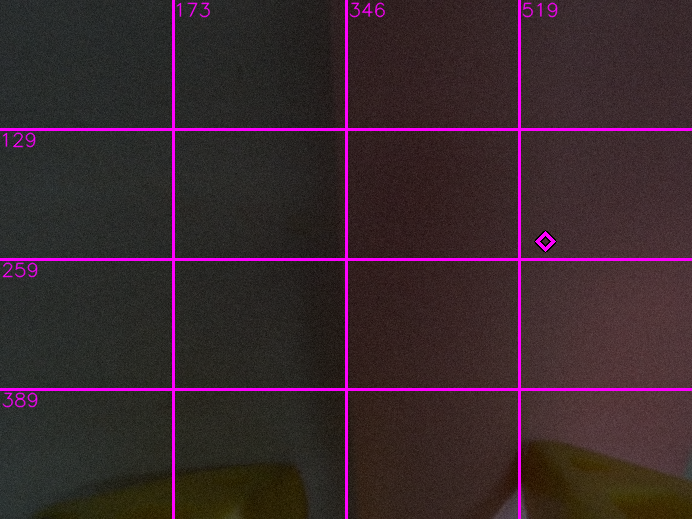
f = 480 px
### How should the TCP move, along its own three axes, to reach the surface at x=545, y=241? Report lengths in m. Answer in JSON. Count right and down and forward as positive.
{"right_m": 0.03, "down_m": -0.04, "forward_m": 0.01}

